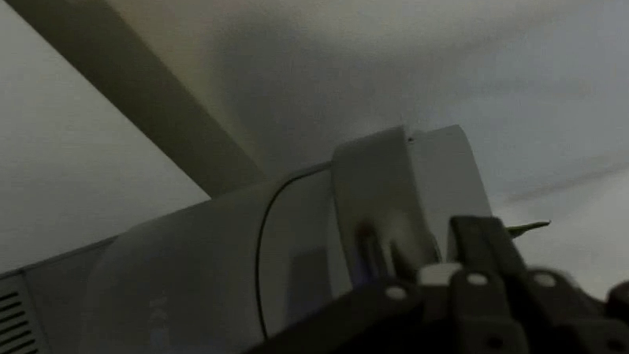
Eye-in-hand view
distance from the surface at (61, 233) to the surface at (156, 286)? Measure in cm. 24.9 centimetres
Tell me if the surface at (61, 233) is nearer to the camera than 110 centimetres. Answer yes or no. yes
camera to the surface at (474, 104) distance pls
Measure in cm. 74.5 centimetres
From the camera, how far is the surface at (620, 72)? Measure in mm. 674 millimetres
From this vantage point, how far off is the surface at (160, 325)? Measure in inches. 9.2 inches
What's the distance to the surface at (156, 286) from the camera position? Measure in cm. 24.2 centimetres
